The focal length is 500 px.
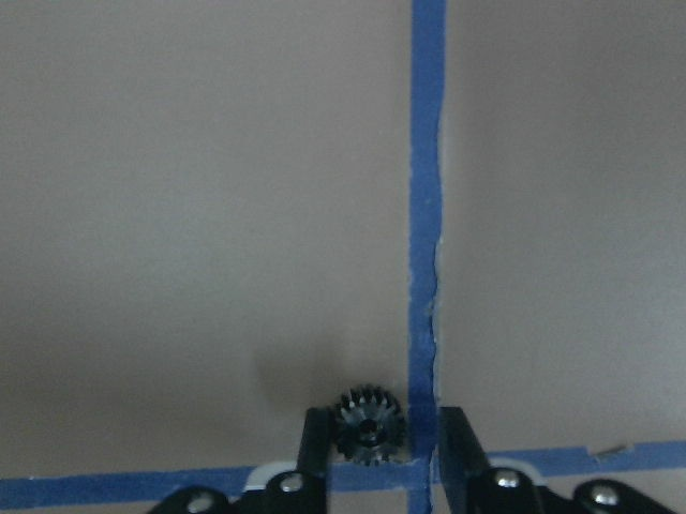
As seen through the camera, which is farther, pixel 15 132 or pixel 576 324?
pixel 576 324

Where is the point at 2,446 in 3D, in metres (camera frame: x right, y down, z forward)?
(-0.104, 0.057, 0.149)

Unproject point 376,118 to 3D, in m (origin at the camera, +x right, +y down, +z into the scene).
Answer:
(0.009, -0.041, 0.145)

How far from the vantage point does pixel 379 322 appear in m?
0.15

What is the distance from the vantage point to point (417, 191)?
14.9 centimetres

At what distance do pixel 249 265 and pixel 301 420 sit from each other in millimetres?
51

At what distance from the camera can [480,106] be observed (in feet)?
0.48

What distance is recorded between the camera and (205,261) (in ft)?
0.48

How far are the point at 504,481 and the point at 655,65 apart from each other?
5.08 inches

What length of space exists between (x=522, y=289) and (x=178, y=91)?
118 millimetres

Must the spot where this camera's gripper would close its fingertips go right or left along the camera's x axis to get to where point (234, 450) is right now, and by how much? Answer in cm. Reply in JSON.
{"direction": "left", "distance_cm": 4.7}

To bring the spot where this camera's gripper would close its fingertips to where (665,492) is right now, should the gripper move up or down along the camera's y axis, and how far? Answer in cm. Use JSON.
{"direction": "down", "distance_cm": 2.2}

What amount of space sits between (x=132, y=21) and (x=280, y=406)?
119 mm

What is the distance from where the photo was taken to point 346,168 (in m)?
0.15

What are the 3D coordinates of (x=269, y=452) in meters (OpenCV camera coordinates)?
(-0.024, 0.061, 0.156)

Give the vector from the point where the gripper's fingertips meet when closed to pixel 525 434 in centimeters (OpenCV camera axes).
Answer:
(4.6, 0.0, 0.1)

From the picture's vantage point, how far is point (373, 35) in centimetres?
14.2

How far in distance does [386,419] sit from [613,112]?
4.54 inches

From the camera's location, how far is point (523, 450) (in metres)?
0.16

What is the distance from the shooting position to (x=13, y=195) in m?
0.14

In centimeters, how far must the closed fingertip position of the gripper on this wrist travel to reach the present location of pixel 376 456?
1.4

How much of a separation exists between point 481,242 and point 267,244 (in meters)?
0.07

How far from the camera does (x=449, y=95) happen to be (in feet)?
0.48
